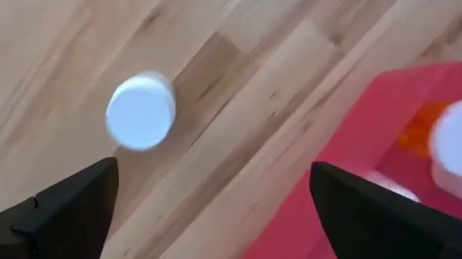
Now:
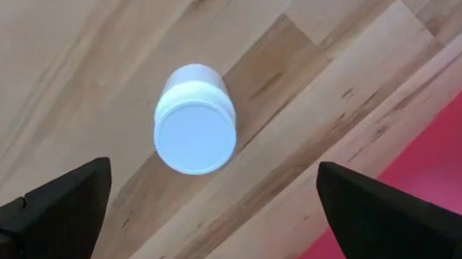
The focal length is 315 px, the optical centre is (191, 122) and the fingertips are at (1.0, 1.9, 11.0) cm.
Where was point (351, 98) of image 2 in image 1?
[277, 98]
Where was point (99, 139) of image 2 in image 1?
[64, 144]
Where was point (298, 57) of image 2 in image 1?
[232, 65]
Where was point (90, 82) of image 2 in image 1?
[59, 91]
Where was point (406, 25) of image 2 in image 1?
[314, 38]
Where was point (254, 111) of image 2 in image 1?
[200, 111]
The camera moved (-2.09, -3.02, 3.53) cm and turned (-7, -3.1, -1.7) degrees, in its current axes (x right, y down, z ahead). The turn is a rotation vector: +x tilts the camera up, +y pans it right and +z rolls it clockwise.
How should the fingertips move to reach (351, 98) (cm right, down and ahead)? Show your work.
In image 1: (277, 98)
Lens distortion: small
Corrected for the turn = (277, 98) rotated by (7, 3.1, 1.7) degrees = (299, 61)
Disparity in x = 299 - 351 = -52 px
Pixels from centre = 299 - 191 = 108 px
Depth = (focal length * move right - pixels from centre * move ahead) / disparity = (315 * (-2.09) - 108 * 3.53) / (-52) = (-658.35 - 381.24) / (-52) = -1039.59 / (-52) = 20.0 cm
Right of the camera = (x - centre x) * depth / focal length = (351 - 191) * 20.0 / 315 = 10.2 cm
Down from the camera = (y - centre y) * depth / focal length = (98 - 122) * 20.0 / 315 = -1.5 cm
From the fingertips = (right, down, depth) - fingertips = (10.2, -1.5, 20.0) - (1.0, 1.9, 11.0) = (9.2, -3.4, 9.0) cm
Is that point where the fingertips would close? no
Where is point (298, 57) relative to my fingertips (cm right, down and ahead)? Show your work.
In image 1: (232, 65)
Lens distortion: small
Corrected for the turn = (232, 65) rotated by (7, 3.1, 1.7) degrees = (253, 25)
Disparity in x = 253 - 298 = -45 px
Pixels from centre = 253 - 191 = 62 px
Depth = (focal length * move right - pixels from centre * move ahead) / disparity = (315 * (-2.09) - 62 * 3.53) / (-45) = (-658.35 - 218.86) / (-45) = -877.21 / (-45) = 19.5 cm
Right of the camera = (x - centre x) * depth / focal length = (298 - 191) * 19.5 / 315 = 6.6 cm
Down from the camera = (y - centre y) * depth / focal length = (57 - 122) * 19.5 / 315 = -4.0 cm
From the fingertips = (right, down, depth) - fingertips = (6.6, -4.0, 19.5) - (1.0, 1.9, 11.0) = (5.6, -5.9, 8.5) cm
Is that point where the fingertips would close? no
